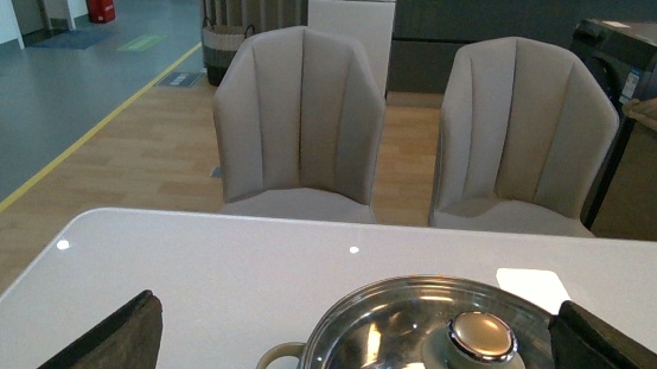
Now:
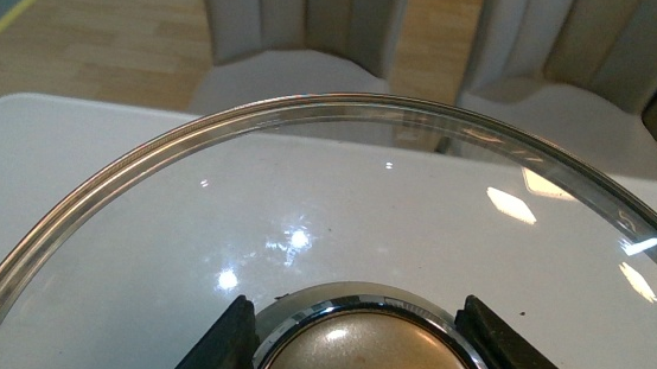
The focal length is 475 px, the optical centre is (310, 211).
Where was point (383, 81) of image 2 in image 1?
[367, 207]
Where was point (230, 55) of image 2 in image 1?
[238, 194]
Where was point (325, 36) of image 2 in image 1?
[316, 175]
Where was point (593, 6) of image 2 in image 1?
[521, 140]
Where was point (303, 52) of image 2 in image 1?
[298, 190]
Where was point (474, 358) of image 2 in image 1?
on the gripper
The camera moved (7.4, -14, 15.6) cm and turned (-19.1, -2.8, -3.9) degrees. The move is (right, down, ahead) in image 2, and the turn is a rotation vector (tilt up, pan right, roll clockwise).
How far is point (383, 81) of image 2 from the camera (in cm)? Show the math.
In image 1: (367, 207)
Lens distortion: small
Corrected for the turn = (367, 207) rotated by (19.1, 2.8, 3.9) degrees = (401, 47)
Shift in y = 47 - 81 = -34 px
Pixels from centre = 47 - 211 = -164 px
Depth = (focal length × move down - pixels from centre × move ahead) / shift = (475 × (-14) - (-164) × 15.6) / (-34) = (-6650 - (-2558.4)) / (-34) = -4091.6 / (-34) = 120.3 cm
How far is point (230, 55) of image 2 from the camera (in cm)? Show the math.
In image 1: (238, 194)
Lens distortion: small
Corrected for the turn = (238, 194) rotated by (19.1, 2.8, 3.9) degrees = (265, 23)
Shift in x = 265 - 230 = 35 px
Pixels from centre = 265 - 310 = -45 px
Depth = (focal length × move right - pixels from centre × move ahead) / shift = (475 × 7.4 - (-45) × 15.6) / 35 = (3515 - (-702)) / 35 = 4217 / 35 = 120.5 cm
